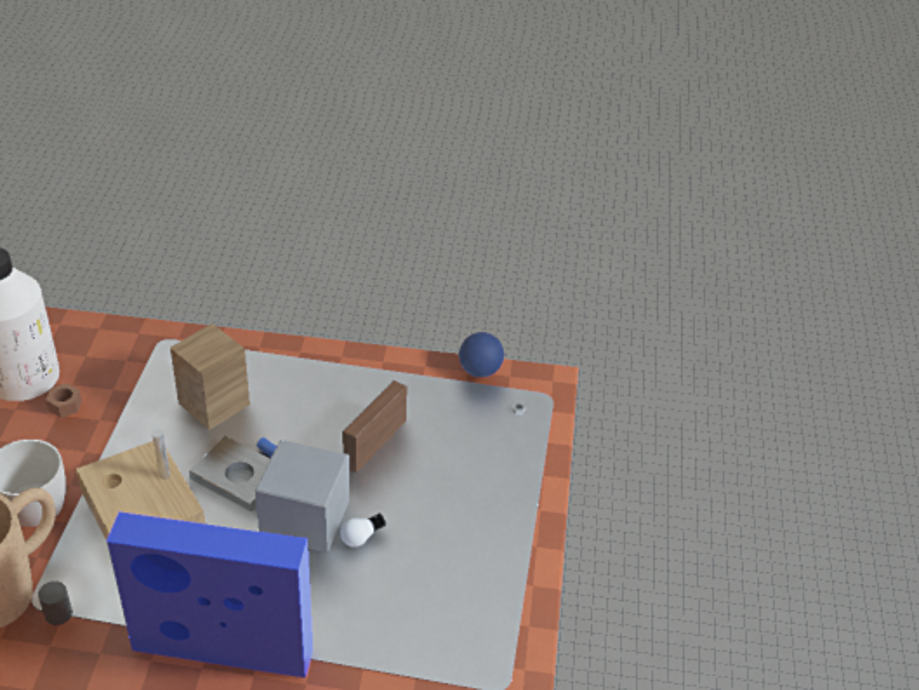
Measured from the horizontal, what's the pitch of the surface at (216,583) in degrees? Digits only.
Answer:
90
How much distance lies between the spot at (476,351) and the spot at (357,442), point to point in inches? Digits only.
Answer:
5.9
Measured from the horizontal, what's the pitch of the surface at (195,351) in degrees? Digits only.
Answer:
1
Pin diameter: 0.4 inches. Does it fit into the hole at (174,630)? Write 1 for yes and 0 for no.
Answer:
1
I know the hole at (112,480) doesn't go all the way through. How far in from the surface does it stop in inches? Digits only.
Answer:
0.3
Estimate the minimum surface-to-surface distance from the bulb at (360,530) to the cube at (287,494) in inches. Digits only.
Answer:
0.2
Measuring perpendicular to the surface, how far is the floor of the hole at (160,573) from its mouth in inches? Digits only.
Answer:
0.8
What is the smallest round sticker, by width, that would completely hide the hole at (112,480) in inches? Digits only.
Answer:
0.6
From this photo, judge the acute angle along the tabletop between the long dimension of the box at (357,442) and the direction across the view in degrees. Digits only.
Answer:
58
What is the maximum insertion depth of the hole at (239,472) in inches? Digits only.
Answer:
0.3
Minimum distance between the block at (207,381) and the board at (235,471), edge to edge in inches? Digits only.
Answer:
0.9
